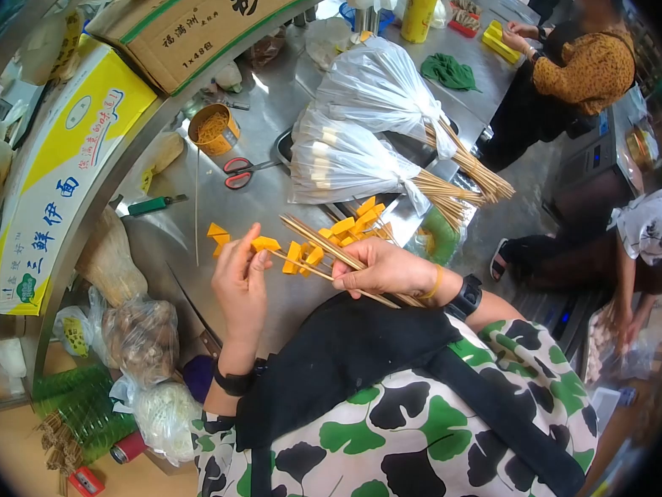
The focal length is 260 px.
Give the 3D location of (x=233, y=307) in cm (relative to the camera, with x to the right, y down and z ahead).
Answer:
(-11.1, 6.8, 27.5)

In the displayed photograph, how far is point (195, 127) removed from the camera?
551 mm

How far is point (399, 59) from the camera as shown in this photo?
35.8cm

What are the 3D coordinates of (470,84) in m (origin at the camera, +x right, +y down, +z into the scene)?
(0.453, -0.504, 0.606)

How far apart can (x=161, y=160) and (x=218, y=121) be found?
197 mm

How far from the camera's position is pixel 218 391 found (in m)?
0.291

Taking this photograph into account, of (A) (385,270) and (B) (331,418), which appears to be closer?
(B) (331,418)

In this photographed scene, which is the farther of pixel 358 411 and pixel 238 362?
pixel 238 362

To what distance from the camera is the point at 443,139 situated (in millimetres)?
407

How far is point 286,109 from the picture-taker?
0.601m

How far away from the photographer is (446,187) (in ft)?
1.537

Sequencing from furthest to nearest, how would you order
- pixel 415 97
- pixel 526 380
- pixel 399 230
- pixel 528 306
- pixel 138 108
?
pixel 528 306 > pixel 399 230 > pixel 415 97 > pixel 138 108 > pixel 526 380

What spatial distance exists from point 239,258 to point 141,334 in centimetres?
37.9

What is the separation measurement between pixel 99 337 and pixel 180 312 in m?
0.273

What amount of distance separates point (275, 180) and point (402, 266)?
15.86 inches

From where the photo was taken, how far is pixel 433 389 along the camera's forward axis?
16.5 cm

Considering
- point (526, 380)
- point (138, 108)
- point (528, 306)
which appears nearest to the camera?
point (526, 380)

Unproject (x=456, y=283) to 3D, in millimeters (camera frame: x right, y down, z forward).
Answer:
(154, 43, 289)

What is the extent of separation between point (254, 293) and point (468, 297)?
0.849 feet

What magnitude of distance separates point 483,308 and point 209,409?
0.396 metres

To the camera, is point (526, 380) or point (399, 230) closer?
point (526, 380)

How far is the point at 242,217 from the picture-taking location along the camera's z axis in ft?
1.862

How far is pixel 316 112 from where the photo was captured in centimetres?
42.6
